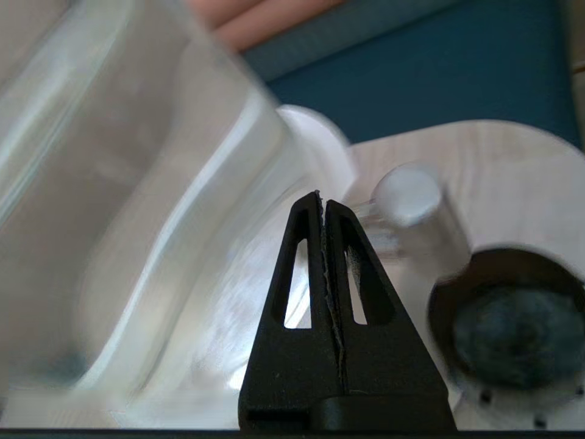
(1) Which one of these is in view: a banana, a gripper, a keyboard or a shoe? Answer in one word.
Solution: Gripper
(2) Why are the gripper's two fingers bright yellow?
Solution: The gripper's fingers aren't yellow; they are black.
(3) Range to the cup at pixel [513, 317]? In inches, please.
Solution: It's 8.1 inches away.
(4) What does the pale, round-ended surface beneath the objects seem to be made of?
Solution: Light wood
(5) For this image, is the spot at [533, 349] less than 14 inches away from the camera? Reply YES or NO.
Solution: YES
